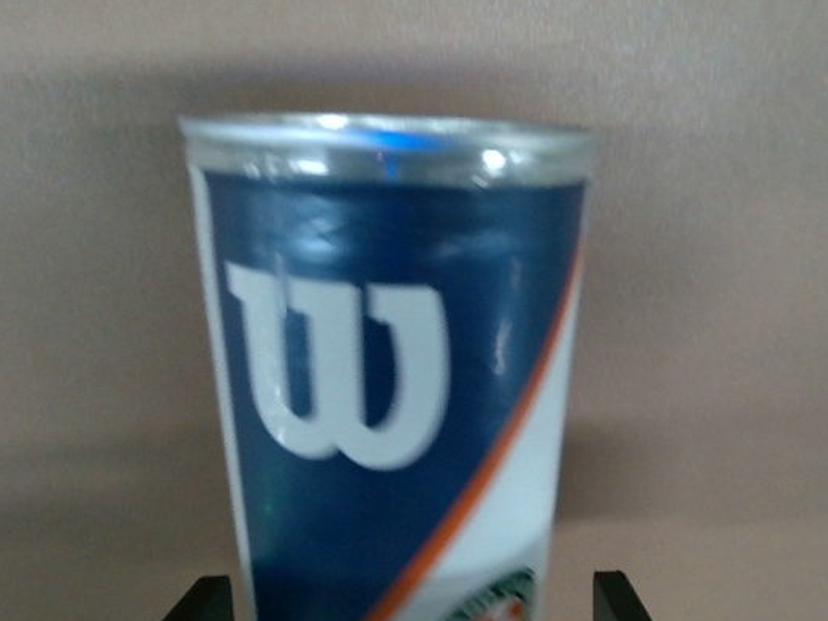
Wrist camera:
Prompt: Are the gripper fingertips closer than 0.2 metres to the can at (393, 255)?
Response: yes

